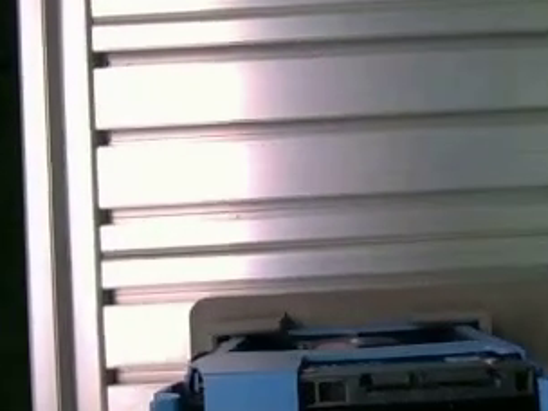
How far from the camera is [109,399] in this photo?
0.363 metres

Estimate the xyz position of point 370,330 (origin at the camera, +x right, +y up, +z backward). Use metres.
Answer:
(0.045, -0.058, -0.326)

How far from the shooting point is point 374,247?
356 mm

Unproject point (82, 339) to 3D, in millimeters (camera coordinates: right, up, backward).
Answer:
(-95, -67, -365)

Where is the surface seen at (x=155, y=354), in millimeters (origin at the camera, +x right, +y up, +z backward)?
(-58, -75, -362)

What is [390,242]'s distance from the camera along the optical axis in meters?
0.356

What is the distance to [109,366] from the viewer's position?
1.194 ft

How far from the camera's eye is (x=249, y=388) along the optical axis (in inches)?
7.82

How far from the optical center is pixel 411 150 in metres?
0.357

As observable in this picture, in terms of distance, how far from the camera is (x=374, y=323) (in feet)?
1.126

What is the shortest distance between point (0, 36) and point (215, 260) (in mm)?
1007

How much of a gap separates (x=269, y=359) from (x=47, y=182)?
19.0cm

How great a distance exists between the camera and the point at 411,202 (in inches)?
14.01

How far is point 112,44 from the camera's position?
0.375m

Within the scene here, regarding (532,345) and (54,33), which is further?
(54,33)

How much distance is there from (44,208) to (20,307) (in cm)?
88.9

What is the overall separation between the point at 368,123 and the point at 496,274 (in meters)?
0.100

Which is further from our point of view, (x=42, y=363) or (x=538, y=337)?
(x=42, y=363)

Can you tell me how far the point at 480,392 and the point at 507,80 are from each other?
0.205 meters

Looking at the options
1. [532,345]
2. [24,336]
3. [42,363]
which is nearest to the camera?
[532,345]

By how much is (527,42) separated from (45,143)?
24.9 centimetres

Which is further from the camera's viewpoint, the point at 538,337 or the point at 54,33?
the point at 54,33

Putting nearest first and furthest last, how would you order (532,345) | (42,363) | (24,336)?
1. (532,345)
2. (42,363)
3. (24,336)
